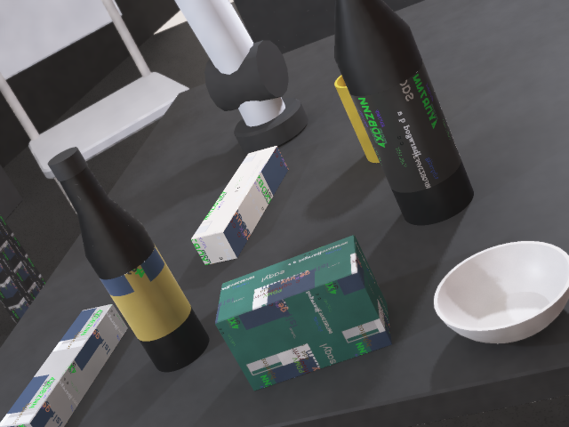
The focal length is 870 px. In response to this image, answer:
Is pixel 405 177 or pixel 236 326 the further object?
pixel 405 177

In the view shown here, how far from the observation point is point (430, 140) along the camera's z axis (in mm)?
831

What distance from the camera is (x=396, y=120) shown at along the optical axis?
2.682ft

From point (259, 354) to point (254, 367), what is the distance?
0.048 ft

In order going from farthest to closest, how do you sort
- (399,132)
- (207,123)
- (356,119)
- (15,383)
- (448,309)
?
(207,123), (356,119), (15,383), (399,132), (448,309)

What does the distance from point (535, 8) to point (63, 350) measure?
821 mm

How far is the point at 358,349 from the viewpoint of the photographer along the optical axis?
73.2cm

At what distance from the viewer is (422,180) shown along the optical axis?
84.5 centimetres

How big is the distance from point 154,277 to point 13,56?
1866 mm

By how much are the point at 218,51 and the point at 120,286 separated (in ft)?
1.581

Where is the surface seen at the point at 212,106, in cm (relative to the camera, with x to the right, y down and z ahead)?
(-12.8, -19.0, 154.3)

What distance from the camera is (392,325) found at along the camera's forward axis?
75.3 cm

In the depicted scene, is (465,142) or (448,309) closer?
(448,309)

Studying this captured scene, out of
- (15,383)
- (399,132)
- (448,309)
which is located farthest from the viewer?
(15,383)

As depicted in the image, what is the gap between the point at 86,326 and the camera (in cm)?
92.4

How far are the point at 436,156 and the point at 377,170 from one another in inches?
7.68

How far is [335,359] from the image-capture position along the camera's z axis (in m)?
0.738

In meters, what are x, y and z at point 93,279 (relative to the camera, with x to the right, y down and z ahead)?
(-0.244, 0.085, 1.114)

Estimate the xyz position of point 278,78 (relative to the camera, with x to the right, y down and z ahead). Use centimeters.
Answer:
(-0.8, -18.9, 122.2)

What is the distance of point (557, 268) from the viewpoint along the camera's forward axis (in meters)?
0.684

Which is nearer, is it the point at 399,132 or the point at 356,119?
the point at 399,132

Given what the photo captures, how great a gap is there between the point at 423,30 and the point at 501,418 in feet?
2.152

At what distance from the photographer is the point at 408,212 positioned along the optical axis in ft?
2.876
